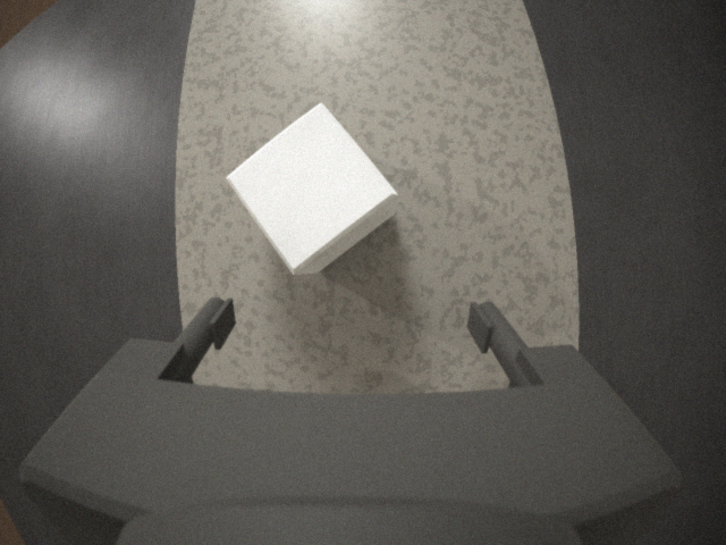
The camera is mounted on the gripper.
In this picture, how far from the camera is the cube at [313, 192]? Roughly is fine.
116 millimeters
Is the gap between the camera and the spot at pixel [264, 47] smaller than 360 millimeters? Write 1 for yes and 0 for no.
1
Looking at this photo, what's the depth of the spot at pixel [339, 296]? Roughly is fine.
160 millimeters
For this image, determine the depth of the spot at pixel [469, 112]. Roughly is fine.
155 millimeters
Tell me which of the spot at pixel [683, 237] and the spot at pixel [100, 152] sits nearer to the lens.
The spot at pixel [683, 237]
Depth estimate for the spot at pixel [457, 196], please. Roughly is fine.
156 millimeters
